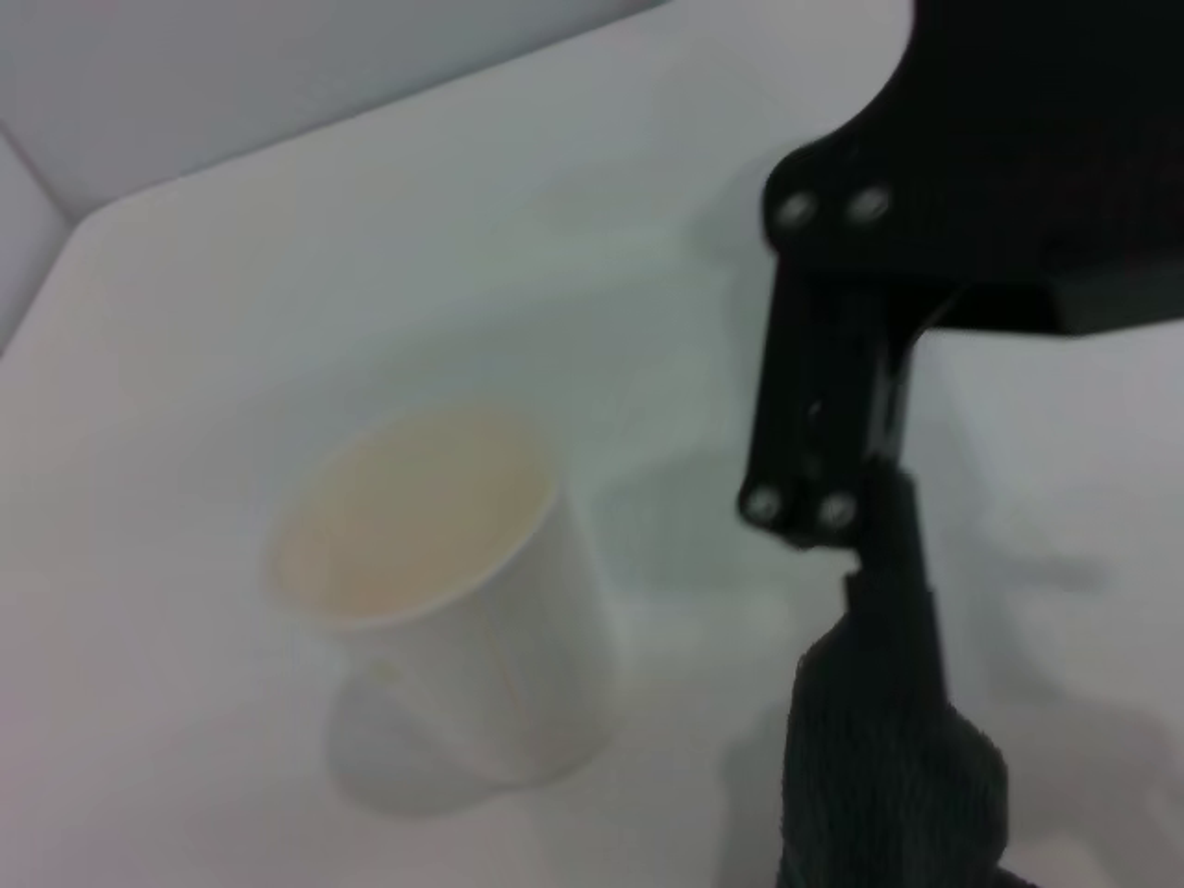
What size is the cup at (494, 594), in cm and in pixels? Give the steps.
Real size ≈ 9.7 cm
Endpoints: (337, 456), (617, 701)
Apparent size = √((617 - 337)² + (701 - 456)²) = 372 px
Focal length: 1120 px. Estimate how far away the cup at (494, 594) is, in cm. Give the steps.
Distance = focal length × real size / apparent size = 1120 × 9.7 / 372 = 29.2 cm
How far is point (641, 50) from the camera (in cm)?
59.8
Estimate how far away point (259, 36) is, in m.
0.623
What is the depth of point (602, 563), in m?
0.336
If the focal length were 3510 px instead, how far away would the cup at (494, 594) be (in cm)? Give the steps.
Distance = focal length × real size / apparent size = 3510 × 9.7 / 372 = 91.5 cm
